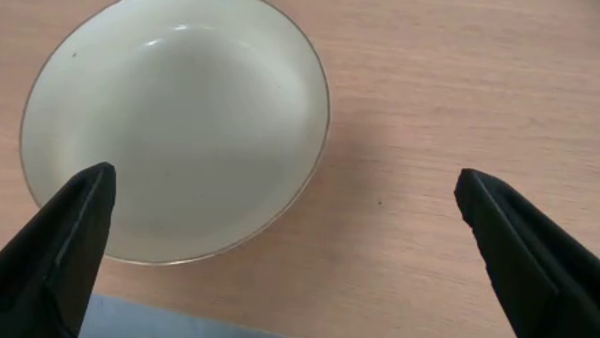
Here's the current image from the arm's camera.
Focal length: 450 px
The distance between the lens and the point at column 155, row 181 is one hundred ninety-eight millimetres.
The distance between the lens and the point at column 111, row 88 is two hundred twelve millimetres.
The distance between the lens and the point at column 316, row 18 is two hundred twenty-four millimetres.
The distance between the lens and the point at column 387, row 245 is one hundred eighty-five millimetres.
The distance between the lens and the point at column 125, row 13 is two hundred twenty-two millimetres.
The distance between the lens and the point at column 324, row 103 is two hundred six millimetres.
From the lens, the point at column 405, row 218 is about one hundred eighty-eight millimetres away.
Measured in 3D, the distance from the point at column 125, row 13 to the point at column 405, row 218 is one hundred sixty-eight millimetres.
